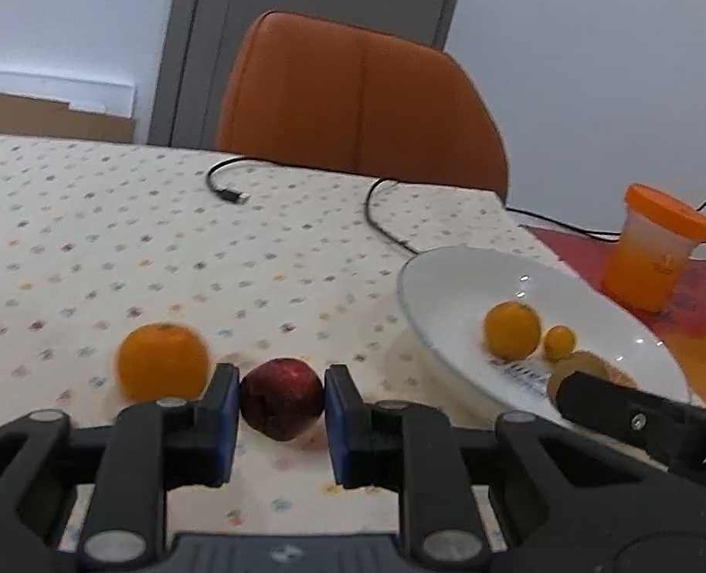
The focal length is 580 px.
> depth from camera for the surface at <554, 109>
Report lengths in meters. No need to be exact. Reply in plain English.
Close to 1.3 metres.
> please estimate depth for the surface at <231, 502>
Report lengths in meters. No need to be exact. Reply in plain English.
Somewhere near 0.2 metres.
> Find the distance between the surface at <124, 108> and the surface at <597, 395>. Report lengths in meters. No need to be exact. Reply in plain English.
Close to 1.7 metres.
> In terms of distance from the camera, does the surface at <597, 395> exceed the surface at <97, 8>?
no
